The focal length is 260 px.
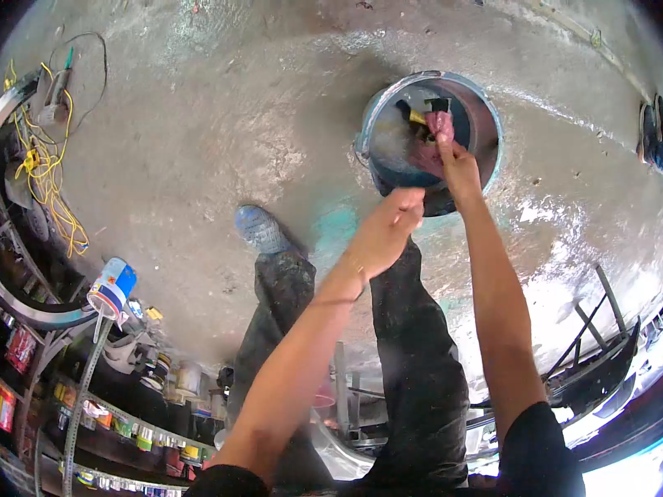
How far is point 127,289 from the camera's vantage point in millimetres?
833

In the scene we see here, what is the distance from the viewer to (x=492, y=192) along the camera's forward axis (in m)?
0.684

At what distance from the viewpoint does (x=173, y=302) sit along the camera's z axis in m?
1.053

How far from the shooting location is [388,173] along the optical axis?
1.658 feet

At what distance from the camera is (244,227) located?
0.705 metres

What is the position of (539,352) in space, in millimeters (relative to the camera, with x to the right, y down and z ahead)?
(2108, 1028, 1785)

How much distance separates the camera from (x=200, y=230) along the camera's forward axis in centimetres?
75.4

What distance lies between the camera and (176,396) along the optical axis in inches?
53.75

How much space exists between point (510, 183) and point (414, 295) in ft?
1.679

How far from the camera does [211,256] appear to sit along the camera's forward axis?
83.0 centimetres

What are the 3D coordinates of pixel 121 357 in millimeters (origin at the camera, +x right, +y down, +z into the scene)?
(-1181, 593, 968)

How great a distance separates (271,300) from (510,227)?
2.849 ft

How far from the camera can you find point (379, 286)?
0.634 m

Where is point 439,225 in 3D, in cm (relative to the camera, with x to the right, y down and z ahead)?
(35.3, -7.6, 78.6)

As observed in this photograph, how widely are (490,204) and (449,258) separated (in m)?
0.248
